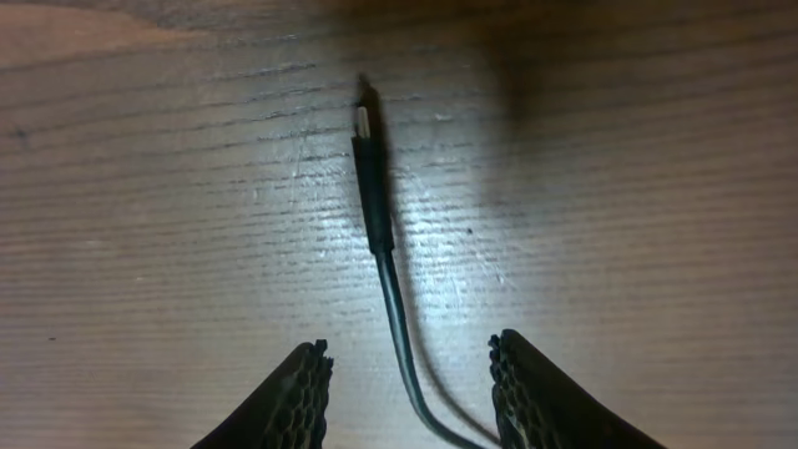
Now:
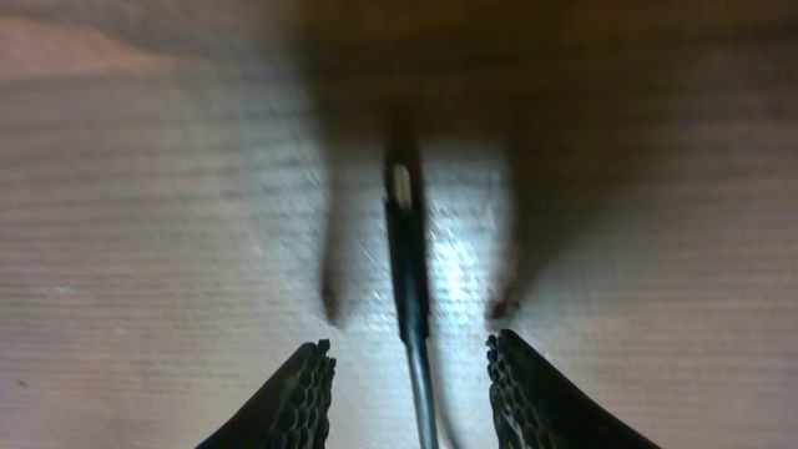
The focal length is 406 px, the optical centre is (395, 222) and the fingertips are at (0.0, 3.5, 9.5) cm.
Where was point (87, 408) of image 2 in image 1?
[109, 360]
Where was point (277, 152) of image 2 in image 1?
[267, 106]
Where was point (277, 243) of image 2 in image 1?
[270, 187]
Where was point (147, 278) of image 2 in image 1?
[162, 227]
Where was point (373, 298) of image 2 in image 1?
[352, 233]
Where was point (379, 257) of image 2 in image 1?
[355, 194]
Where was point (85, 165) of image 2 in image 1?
[112, 126]
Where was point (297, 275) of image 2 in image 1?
[288, 215]
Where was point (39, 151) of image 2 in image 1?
[75, 117]
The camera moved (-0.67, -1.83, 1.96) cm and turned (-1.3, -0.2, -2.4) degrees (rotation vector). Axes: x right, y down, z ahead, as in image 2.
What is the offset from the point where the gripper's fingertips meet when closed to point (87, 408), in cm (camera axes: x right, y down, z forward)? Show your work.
Match in image 1: (109, 360)
Lens distortion: small
Corrected for the turn = (109, 360) rotated by (1.3, 0.2, 2.4) degrees = (108, 338)
Disparity in y = 338 − 408 = -70 px
Pixels from centre = 338 − 222 = 116 px
Depth = (focal length × move down − pixels from centre × move ahead) / disparity = (406 × (-1.83) − 116 × 1.96) / (-70) = (-742.98 − 227.36) / (-70) = -970.34 / (-70) = 13.9 cm
Right of the camera ≈ -10.7 cm
Down from the camera ≈ 6.4 cm
Offset = (right, down, depth) − fingertips = (-10.7, 6.4, 13.9) − (0.0, 3.5, 9.5) = (-10.7, 2.9, 4.4) cm
If I closed now, would that point be between the fingertips? no
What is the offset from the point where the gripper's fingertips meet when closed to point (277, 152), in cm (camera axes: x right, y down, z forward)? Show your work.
Match in image 1: (267, 106)
Lens distortion: small
Corrected for the turn = (267, 106) rotated by (1.3, 0.2, 2.4) degrees = (273, 91)
Disparity in y = 91 − 152 = -61 px
Pixels from centre = 91 − 222 = -131 px
Depth = (focal length × move down − pixels from centre × move ahead) / disparity = (406 × (-1.83) − (-131) × 1.96) / (-61) = (-742.98 − (-256.76)) / (-61) = -486.22 / (-61) = 8.0 cm
Right of the camera = (x − centre x) × depth / focal length = (277 − 395) × 8.0 / 406 = -2.3 cm
Down from the camera = (y − centre y) × depth / focal length = (152 − 222) × 8.0 / 406 = -1.4 cm
Offset = (right, down, depth) − fingertips = (-2.3, -1.4, 8.0) − (0.0, 3.5, 9.5) = (-2.3, -4.9, -1.5) cm
If I closed now, would that point be between the fingertips? no
